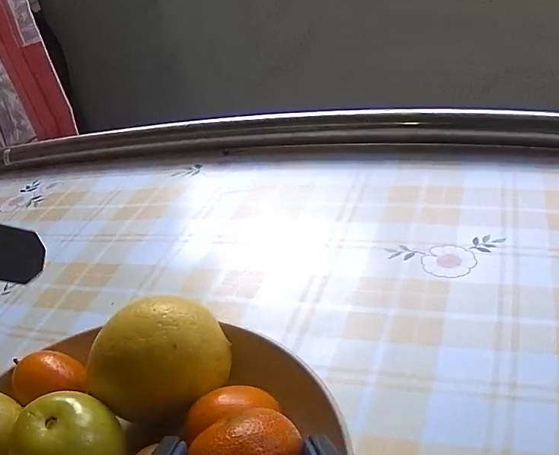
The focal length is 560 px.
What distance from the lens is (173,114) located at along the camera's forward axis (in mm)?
1628

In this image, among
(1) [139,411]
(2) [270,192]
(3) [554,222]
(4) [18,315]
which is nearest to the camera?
(1) [139,411]

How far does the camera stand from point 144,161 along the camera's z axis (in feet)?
1.53

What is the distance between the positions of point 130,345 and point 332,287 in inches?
4.17

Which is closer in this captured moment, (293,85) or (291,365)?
(291,365)

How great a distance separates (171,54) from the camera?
1525 mm

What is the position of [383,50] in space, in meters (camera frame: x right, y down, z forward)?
(0.259, -0.443, 1.344)

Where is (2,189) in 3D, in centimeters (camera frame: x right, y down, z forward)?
(-27.2, -4.5, 51.4)

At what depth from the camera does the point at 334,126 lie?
1.422ft

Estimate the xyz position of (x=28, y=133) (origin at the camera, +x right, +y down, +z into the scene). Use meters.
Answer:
(-0.445, -0.180, 0.940)

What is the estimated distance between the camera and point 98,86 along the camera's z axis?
1.65 meters

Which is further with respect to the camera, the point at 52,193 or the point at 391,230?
the point at 52,193

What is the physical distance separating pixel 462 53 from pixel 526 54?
0.16 metres

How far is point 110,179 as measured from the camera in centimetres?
45.1

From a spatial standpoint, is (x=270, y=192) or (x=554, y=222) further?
(x=270, y=192)

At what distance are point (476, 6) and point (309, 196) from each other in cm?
108.8

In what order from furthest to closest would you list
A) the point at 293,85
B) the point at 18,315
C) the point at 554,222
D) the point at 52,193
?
1. the point at 293,85
2. the point at 52,193
3. the point at 18,315
4. the point at 554,222

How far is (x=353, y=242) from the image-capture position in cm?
29.3

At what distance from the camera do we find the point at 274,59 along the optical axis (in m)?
1.45

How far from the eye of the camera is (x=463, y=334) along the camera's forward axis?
0.22 m

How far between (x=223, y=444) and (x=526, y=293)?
0.539 feet

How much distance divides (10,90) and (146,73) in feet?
2.33

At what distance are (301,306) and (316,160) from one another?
0.16 m
